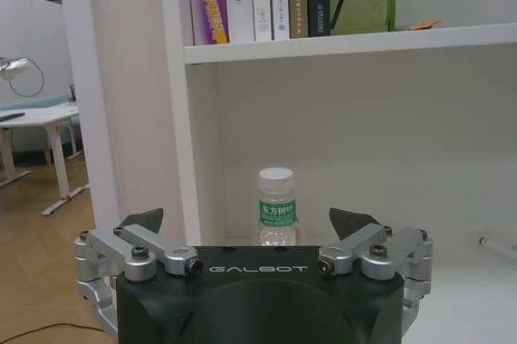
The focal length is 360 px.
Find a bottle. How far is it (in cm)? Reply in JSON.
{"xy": [278, 218], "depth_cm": 38.5}
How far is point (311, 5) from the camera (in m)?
0.399
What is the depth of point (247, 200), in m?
0.654
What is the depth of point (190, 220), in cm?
40.9
